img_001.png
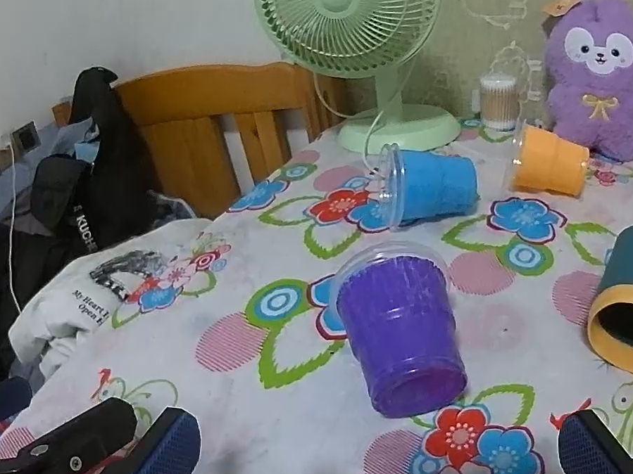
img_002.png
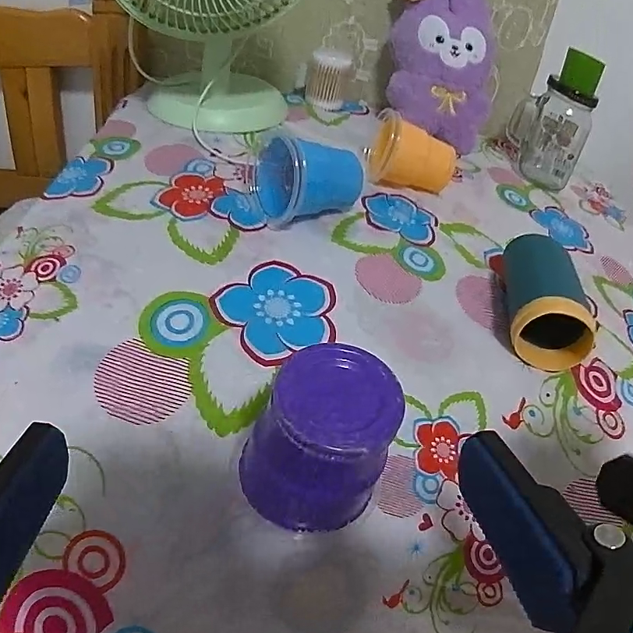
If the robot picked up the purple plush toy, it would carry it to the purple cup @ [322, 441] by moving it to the left in the frame.
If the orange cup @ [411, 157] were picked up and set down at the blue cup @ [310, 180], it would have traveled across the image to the left.
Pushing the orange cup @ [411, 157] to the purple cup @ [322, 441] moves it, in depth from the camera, closer
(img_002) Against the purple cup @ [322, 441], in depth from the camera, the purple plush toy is farther.
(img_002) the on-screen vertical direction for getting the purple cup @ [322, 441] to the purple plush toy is up
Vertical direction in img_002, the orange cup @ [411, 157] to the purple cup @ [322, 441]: down.
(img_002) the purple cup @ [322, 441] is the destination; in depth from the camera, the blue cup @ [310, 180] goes closer
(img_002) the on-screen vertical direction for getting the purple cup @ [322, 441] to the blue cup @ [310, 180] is up
